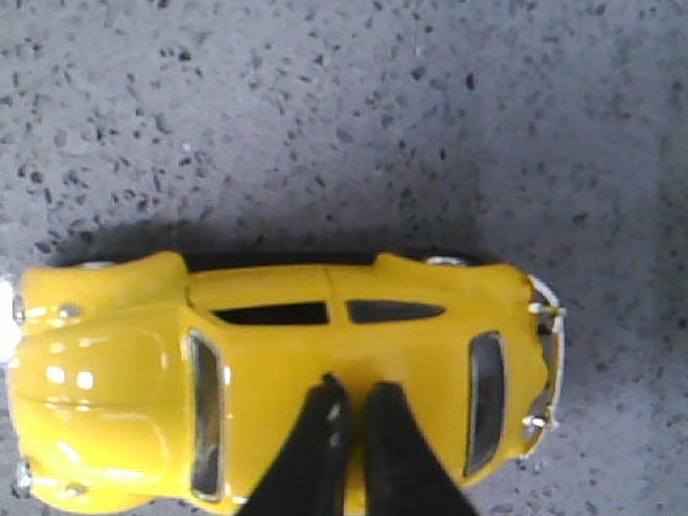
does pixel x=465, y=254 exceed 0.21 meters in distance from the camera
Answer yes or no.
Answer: No.
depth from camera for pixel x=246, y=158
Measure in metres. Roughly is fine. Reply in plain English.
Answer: The distance from the camera to pixel x=246, y=158 is 0.16 meters.
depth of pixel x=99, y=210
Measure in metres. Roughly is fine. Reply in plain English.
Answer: The estimated depth of pixel x=99, y=210 from the camera is 0.16 meters.
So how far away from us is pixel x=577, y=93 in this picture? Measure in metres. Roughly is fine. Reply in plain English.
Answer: Looking through the camera, pixel x=577, y=93 is about 0.17 meters away.
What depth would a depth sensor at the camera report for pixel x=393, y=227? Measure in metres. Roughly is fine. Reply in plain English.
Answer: The z-distance from the camera to pixel x=393, y=227 is 0.16 meters.
